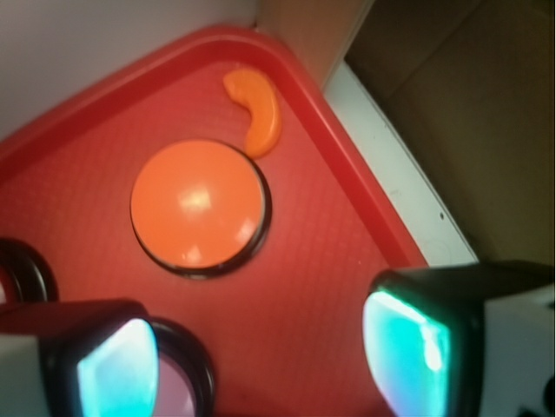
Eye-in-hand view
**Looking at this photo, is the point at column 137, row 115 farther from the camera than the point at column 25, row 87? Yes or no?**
Yes.

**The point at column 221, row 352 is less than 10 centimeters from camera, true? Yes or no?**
No.

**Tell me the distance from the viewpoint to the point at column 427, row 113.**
19.4 centimeters.

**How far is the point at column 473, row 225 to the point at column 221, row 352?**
19.7 centimeters.

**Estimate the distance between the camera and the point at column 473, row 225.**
20.0 centimeters.

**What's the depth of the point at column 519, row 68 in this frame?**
12.8 centimeters.

